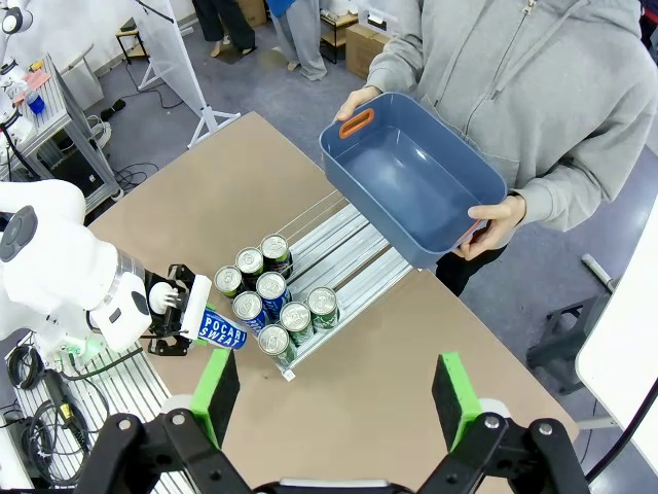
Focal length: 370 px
**At what distance from the camera does the blue bin seen at (411, 178) appear in millimetres?**
660 mm from the camera.

**For this image, determine the depth of pixel (526, 225). I need it in millimetres.**
It's about 1851 mm away.

**Any idea how far the blue bin seen at (411, 178) is from pixel (509, 285) in millimetres?**
Close to 1335 mm.

**I need to know: is pixel (463, 359) nearer the camera than pixel (295, 14) is? Write 1 for yes and 0 for no.**
1

**What's the camera's distance to pixel (486, 112) in millimetres?**
Close to 565 mm.

**What's the camera's distance to pixel (225, 139) in millimetres?**
That's 972 mm.

